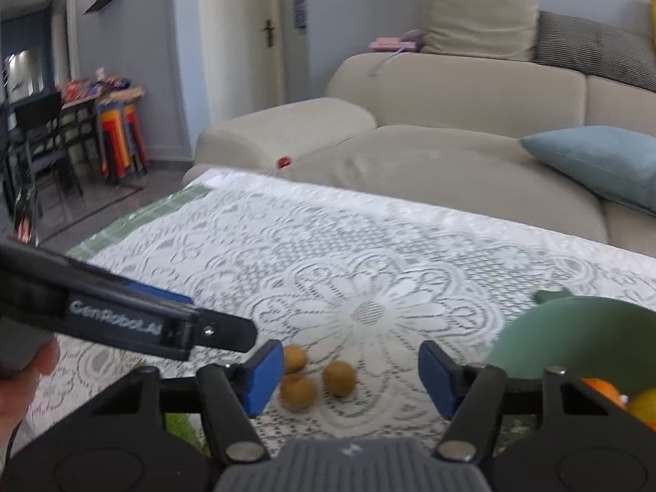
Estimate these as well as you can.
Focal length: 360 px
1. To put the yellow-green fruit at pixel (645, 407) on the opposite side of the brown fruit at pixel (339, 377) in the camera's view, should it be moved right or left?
left
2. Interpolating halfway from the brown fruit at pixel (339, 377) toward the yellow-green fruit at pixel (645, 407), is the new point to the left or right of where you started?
right
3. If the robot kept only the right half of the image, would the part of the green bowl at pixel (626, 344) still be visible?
yes
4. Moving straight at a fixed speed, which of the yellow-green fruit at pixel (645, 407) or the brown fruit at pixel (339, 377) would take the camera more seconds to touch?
the brown fruit
